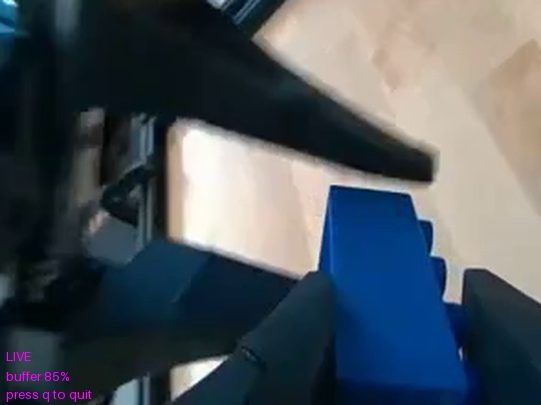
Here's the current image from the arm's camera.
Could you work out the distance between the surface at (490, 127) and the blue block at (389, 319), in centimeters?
25.5 centimetres
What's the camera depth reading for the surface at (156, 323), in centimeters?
14.7 centimetres
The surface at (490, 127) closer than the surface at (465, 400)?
no
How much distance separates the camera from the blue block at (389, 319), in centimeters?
9.2 centimetres
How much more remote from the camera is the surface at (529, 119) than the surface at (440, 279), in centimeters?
19.5 centimetres
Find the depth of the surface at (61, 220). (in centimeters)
15.0 centimetres
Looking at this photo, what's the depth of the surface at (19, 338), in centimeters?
14.5 centimetres
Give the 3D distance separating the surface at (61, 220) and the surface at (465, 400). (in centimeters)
10.6 centimetres
